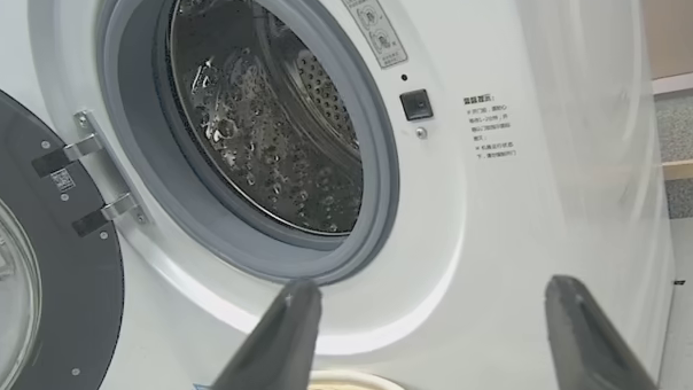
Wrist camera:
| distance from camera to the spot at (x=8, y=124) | 60.9 cm. |
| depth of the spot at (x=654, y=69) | 116.5 cm. |
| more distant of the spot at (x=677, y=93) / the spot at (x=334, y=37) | The spot at (x=677, y=93). |
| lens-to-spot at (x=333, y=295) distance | 60.4 cm. |
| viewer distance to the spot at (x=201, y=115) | 69.7 cm. |
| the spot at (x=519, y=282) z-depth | 43.9 cm. |
